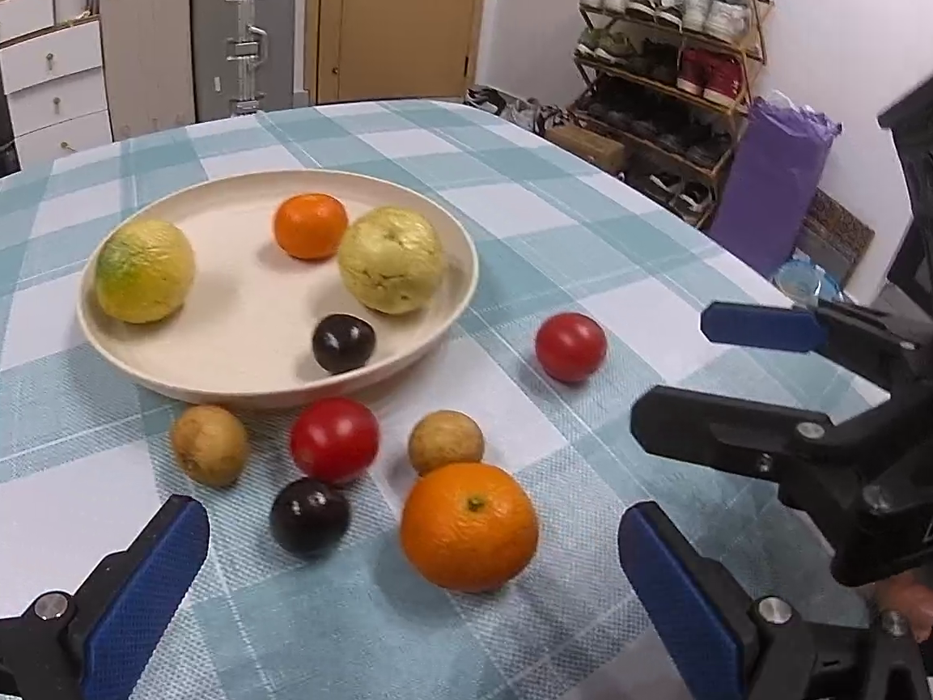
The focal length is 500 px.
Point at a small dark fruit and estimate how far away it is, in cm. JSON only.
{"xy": [341, 337], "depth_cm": 21.8}
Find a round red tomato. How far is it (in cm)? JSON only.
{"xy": [337, 432], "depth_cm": 17.8}
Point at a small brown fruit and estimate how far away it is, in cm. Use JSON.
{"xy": [211, 443], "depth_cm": 16.9}
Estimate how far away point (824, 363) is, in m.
0.282
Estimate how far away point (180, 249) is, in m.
0.232
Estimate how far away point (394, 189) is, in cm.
32.6
